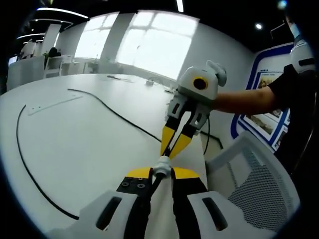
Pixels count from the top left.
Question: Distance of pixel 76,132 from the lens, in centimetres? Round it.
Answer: 21 cm.

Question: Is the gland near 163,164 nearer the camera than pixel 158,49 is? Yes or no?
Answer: Yes.

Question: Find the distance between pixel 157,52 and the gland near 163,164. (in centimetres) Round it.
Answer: 257 cm.

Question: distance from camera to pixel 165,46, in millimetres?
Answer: 1996 mm.

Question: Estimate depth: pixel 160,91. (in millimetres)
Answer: 1128 mm.

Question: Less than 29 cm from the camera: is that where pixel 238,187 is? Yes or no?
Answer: Yes.

